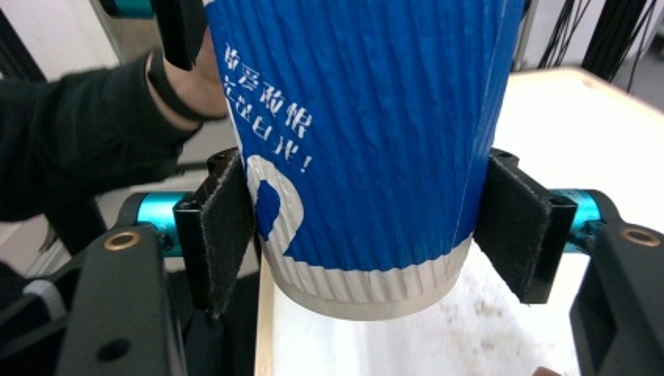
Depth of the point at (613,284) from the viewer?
0.062 metres, roughly.
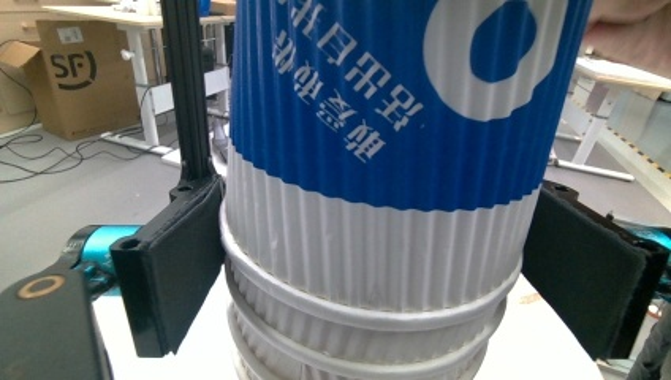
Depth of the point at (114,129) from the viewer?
2.210 metres, roughly.
